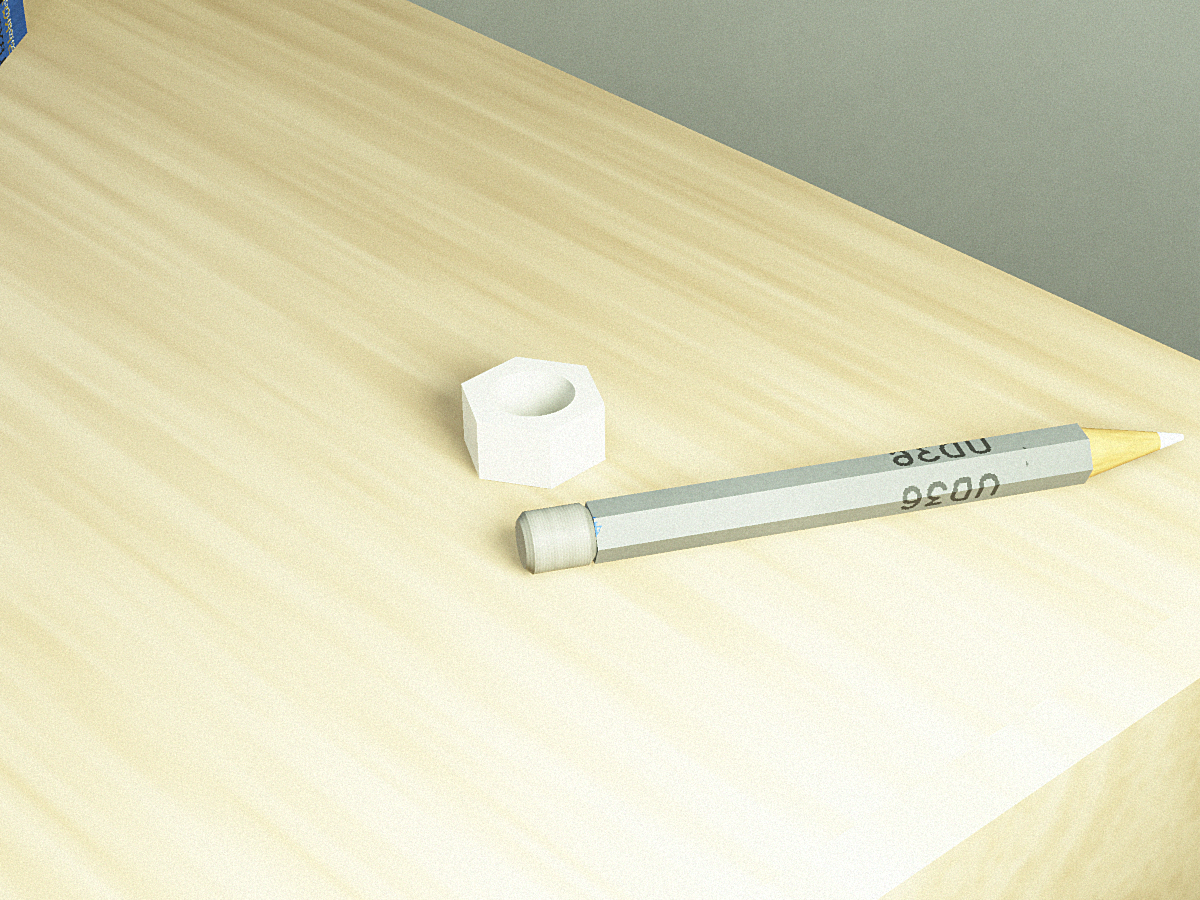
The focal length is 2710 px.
The depth at the nut @ (533, 422) is 0.395m.
The depth at the pencil @ (823, 494) is 0.384m.
The depth at the surface at (443, 212) is 0.473m.
The depth at the surface at (881, 648) is 0.365m.
The depth at the surface at (755, 640) is 0.367m.
The depth at the surface at (343, 431) is 0.413m.
The z-distance from the camera to the surface at (187, 151) is 0.495m.
Measured point to point, the pencil @ (823, 494) and the nut @ (533, 422) are 0.044m apart.
